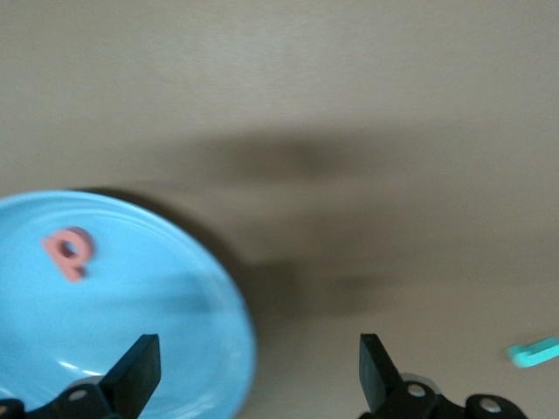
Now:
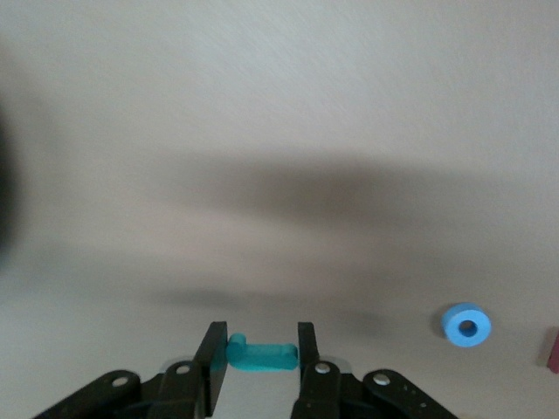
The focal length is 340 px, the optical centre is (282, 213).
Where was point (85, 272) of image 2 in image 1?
[321, 364]
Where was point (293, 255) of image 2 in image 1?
[502, 298]
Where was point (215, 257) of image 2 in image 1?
[435, 320]
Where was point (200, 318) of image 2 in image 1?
[427, 371]
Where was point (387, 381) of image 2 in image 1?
on the gripper
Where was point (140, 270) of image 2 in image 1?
hidden
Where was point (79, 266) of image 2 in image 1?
[316, 361]
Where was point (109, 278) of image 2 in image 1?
[343, 363]
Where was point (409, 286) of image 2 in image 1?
out of view
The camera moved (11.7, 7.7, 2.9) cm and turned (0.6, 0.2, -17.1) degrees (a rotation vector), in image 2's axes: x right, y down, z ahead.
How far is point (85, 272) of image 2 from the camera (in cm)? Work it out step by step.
Same point in image 1: (321, 364)
Lens distortion: small
Without the rotation = (321, 364) rotated by (-0.6, -0.2, 17.1) degrees = (273, 373)
Disparity in x = 273 - 85 = 188 px
Pixels from centre = 273 - 282 = -9 px
Depth = (focal length · move right - pixels from centre · move ahead) / disparity = (340 · 11.7 - (-9) · 2.9) / 188 = (3978 - (-26.1)) / 188 = 4004.1 / 188 = 21.3 cm
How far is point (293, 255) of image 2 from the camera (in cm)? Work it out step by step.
Same point in image 1: (502, 298)
Lens distortion: small
Without the rotation = (502, 298) rotated by (-0.6, -0.2, 17.1) degrees = (466, 362)
Disparity in x = 466 - 293 = 173 px
Pixels from centre = 466 - 282 = 184 px
Depth = (focal length · move right - pixels from centre · move ahead) / disparity = (340 · 11.7 - 184 · 2.9) / 173 = (3978 - 533.6) / 173 = 3444.4 / 173 = 19.9 cm
